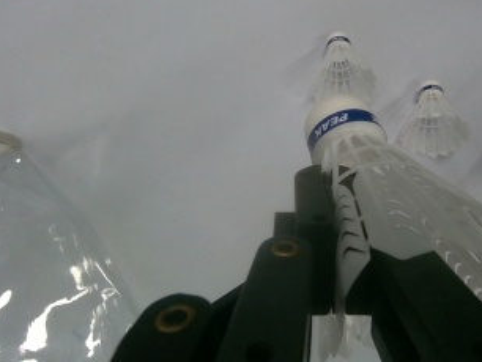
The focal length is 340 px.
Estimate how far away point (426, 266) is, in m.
0.07
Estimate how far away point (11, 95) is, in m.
0.28
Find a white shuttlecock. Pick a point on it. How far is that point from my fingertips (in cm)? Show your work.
Where the fingertips would meet: pixel (322, 195), depth: about 11.4 cm
White shuttlecock: pixel (433, 136), depth: about 35.6 cm
Ahead = object depth - fingertip depth = 35.6 - 11.4 = 24.2 cm
Right of the fingertips: about 13.7 cm
Down from the fingertips: about -4.6 cm
Distance = sqrt(ahead^2 + right^2 + down^2) = sqrt(24.2^2 + 13.7^2 + (-4.6)^2) = 28.2 cm
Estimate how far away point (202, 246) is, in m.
0.28
